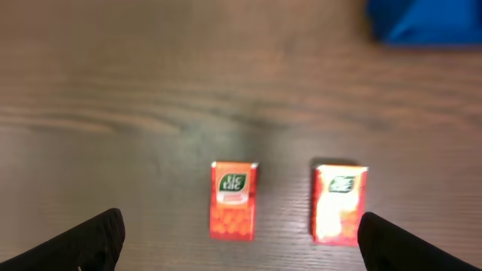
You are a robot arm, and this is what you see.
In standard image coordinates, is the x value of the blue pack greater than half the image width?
yes

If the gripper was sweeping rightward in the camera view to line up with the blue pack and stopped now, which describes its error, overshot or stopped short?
stopped short

